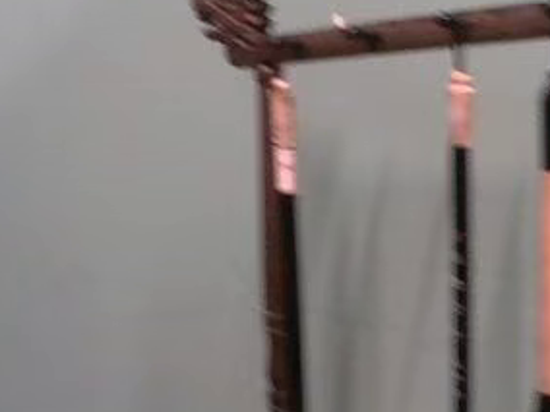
Seen from the camera, the spot at pixel 425,298 lies at a depth of 456 millimetres.
As far as I can tell, the spot at pixel 16,22 is 700 millimetres from the camera.
The spot at pixel 152,144 lies at roughly 601 millimetres from the camera.
Of the two, the spot at pixel 128,322 and the spot at pixel 442,175, the one nearest the camera is the spot at pixel 442,175.
Depth comparison of the spot at pixel 274,64 and the spot at pixel 425,45: the farther is the spot at pixel 274,64.
From the spot at pixel 425,298 to the spot at pixel 152,144 it is 258 millimetres.
